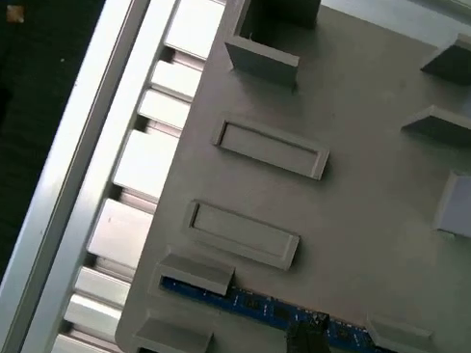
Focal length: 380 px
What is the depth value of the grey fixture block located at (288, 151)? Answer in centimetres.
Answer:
around 19.1 centimetres
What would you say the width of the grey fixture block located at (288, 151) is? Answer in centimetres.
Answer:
around 1.8 centimetres
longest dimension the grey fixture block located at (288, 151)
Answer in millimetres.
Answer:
around 56 millimetres
